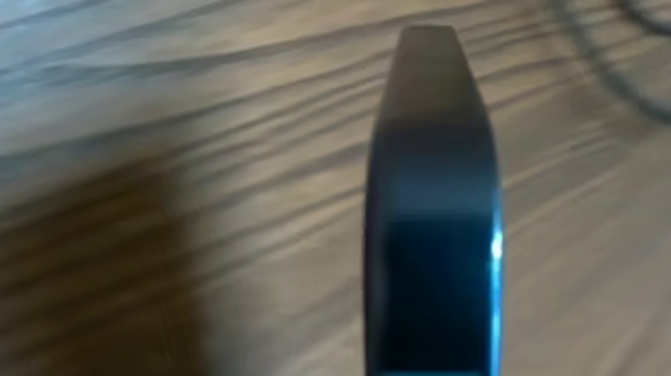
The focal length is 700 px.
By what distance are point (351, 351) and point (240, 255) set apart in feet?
0.147

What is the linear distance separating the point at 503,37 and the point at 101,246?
140mm

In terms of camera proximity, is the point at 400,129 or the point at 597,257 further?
the point at 597,257

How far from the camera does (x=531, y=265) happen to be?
23.9 cm

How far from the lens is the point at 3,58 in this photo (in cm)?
13.8

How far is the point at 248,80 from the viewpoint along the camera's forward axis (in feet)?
0.553

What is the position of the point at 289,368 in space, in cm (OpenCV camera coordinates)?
(-1.1, 4.6, 17.9)

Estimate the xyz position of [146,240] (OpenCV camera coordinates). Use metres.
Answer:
(-0.040, 0.011, 0.156)

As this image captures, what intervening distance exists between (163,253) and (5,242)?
0.101 feet

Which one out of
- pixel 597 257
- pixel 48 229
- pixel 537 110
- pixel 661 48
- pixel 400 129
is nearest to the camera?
pixel 400 129

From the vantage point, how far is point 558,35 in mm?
241

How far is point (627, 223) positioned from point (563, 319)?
57 millimetres

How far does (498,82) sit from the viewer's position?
8.78 inches

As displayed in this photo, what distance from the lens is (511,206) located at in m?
0.230

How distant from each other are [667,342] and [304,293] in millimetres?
210

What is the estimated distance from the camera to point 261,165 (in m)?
0.172

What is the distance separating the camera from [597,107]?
25.9 centimetres

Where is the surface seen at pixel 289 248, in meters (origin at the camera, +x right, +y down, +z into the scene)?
(-0.011, 0.015, 0.178)

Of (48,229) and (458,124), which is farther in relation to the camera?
(48,229)

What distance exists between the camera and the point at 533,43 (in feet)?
0.764

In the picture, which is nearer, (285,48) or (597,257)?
(285,48)

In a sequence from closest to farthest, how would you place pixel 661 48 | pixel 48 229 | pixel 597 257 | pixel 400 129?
pixel 400 129 < pixel 48 229 < pixel 597 257 < pixel 661 48
